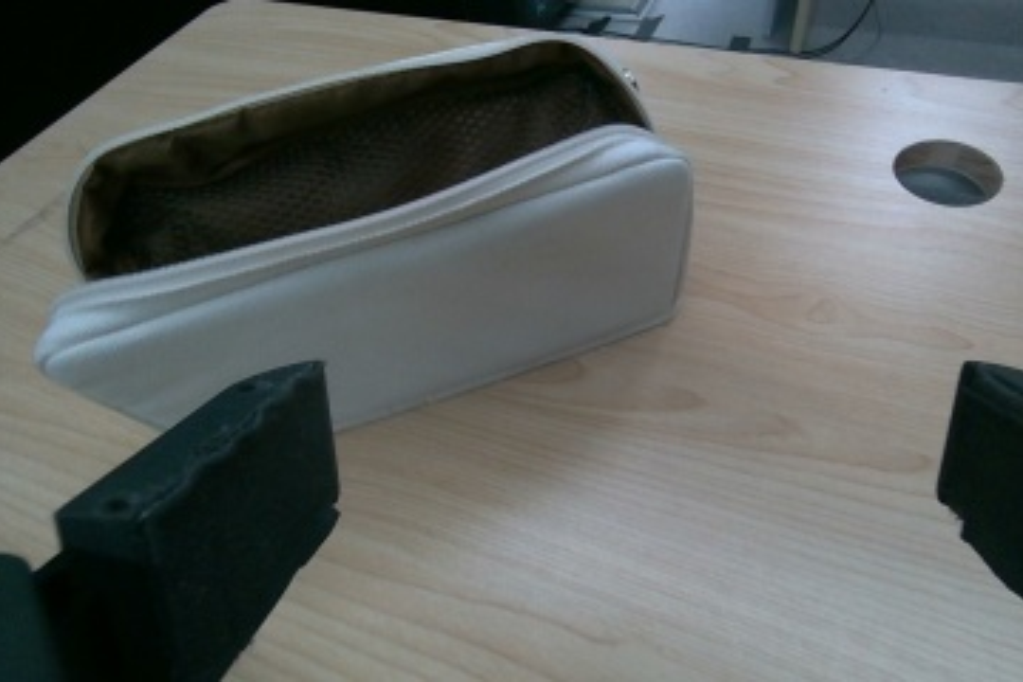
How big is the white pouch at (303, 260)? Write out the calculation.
Physical span ~ 18.7 cm
Opposite edges: (47, 325), (687, 165)
Span in pixels = sqrt((687 - 47)**2 + (325 - 165)**2) = 660 px
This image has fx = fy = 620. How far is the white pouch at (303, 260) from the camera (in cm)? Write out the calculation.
Depth = focal length * physical span / span in pixels = 620 * 18.7 / 660 = 17.6 cm
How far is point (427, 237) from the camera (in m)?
0.179
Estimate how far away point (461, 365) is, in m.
0.240
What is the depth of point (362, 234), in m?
0.170
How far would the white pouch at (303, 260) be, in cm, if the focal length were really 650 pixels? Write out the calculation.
Depth = focal length * physical span / span in pixels = 650 * 18.7 / 660 = 18.4 cm
